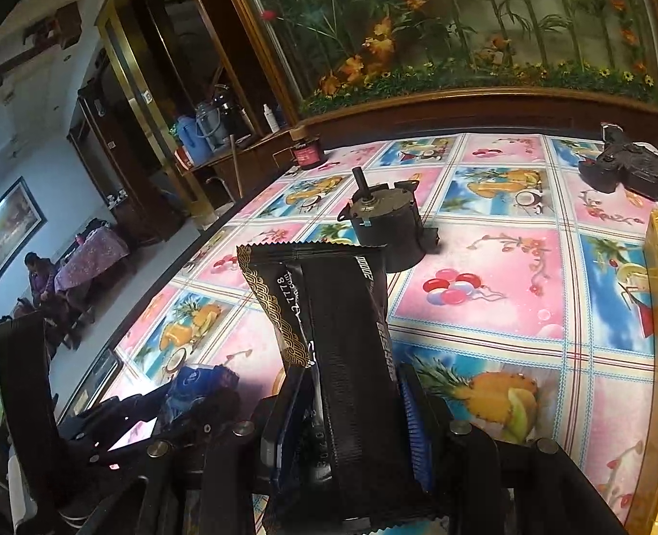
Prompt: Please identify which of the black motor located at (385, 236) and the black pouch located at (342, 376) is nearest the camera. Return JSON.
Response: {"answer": "black pouch"}

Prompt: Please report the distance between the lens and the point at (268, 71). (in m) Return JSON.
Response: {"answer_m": 1.221}

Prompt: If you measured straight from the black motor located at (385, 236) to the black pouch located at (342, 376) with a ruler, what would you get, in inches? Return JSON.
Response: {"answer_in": 5.9}

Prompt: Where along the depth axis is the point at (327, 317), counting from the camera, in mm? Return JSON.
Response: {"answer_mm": 116}

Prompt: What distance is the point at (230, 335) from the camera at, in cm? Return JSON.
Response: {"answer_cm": 26.9}

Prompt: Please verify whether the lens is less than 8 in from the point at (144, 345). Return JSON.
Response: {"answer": false}

